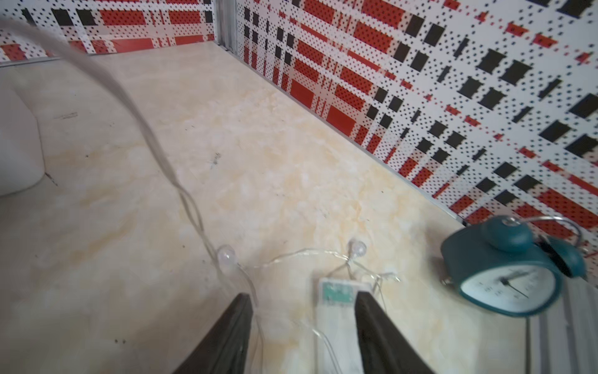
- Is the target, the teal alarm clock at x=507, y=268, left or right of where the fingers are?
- Right.
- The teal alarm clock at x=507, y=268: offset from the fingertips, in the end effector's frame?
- 19.1 cm right, 6.4 cm down, 7.8 cm forward.
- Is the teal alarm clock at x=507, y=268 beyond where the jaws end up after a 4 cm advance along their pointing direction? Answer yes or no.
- Yes.
